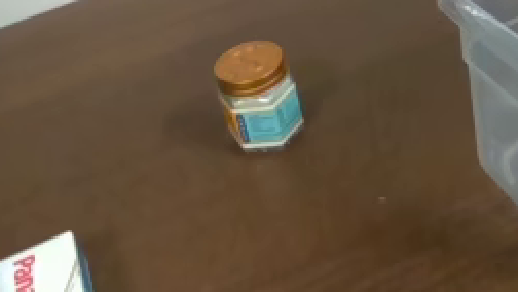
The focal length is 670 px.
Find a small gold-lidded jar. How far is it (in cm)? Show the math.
Pixel: (257, 89)
Endpoints: (243, 44), (275, 148)
Span in pixels = sqrt((275 - 243)^2 + (148 - 44)^2) = 109 px
Real span: about 6.2 cm
Depth = focal length * real span / span in pixels = 670 * 6.2 / 109 = 38.1 cm
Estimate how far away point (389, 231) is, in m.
0.313
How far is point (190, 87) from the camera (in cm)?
45.3
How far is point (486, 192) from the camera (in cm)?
31.6
